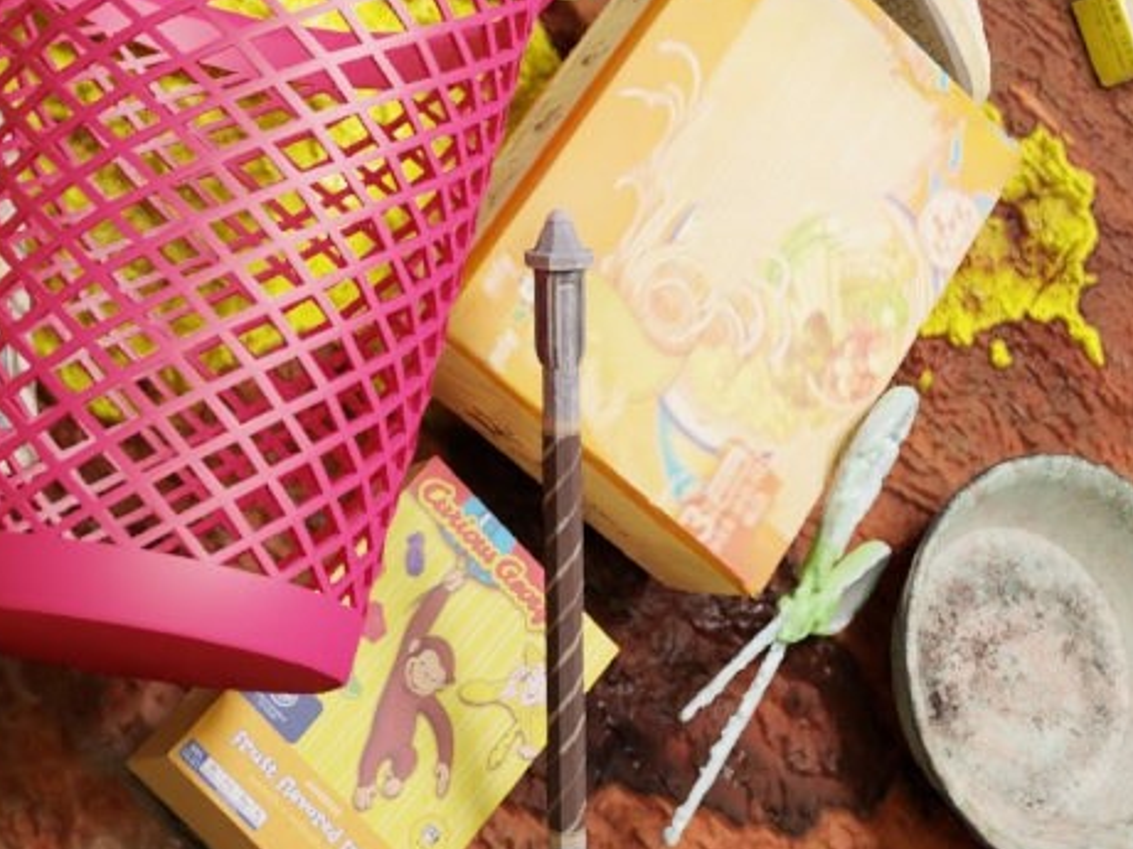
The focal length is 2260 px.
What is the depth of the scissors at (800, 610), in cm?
75.6
